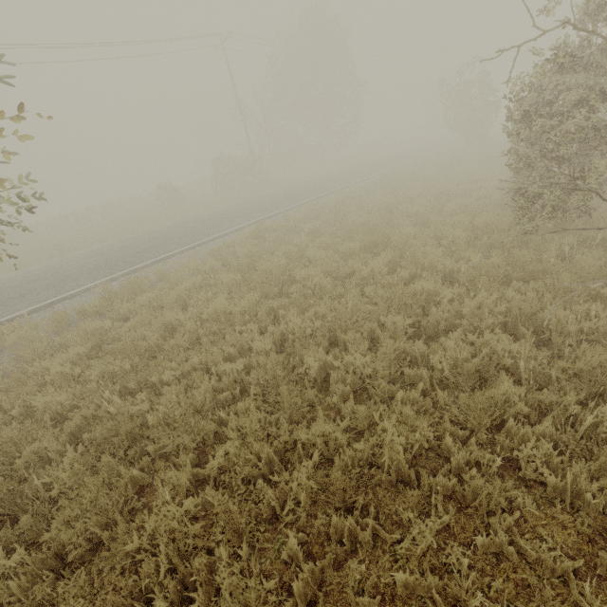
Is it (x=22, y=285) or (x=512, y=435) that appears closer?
(x=512, y=435)

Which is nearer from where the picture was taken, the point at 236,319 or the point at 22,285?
the point at 236,319

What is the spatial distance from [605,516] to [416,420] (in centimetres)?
165

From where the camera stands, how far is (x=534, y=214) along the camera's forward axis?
7.37 m

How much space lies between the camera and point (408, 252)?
7539 mm

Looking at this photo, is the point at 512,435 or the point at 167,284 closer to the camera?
the point at 512,435

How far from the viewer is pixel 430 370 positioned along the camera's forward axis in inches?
179

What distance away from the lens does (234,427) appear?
3893mm

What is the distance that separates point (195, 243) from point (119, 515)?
37.6ft

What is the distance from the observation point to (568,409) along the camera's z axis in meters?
3.23

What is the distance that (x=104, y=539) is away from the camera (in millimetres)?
3127

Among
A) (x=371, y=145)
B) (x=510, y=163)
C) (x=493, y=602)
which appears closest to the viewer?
(x=493, y=602)

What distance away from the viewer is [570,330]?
4023 mm

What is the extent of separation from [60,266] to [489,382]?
661 inches

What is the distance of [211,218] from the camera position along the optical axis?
17.3m

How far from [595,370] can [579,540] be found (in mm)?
1772

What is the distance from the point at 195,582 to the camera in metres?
2.70

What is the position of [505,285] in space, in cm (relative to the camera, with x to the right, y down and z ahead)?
(414, -38, 624)

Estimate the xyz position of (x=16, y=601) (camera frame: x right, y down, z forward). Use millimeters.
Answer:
(-2616, 2720, 2768)

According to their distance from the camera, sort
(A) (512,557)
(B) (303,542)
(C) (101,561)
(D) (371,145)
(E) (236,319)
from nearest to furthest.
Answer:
1. (A) (512,557)
2. (B) (303,542)
3. (C) (101,561)
4. (E) (236,319)
5. (D) (371,145)

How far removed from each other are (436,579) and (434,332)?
3.64 meters
